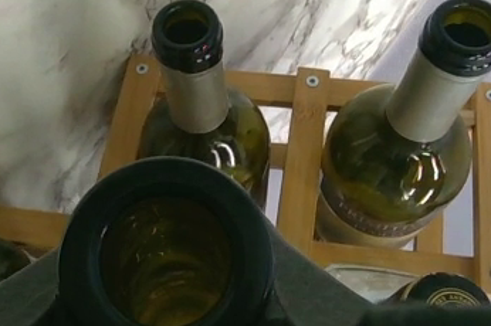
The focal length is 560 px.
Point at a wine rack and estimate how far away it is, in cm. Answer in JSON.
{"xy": [311, 92], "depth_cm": 33.6}
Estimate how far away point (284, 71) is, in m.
0.52
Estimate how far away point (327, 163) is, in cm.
30.5
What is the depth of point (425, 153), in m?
0.27
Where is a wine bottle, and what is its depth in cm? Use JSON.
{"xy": [396, 152], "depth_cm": 27.0}
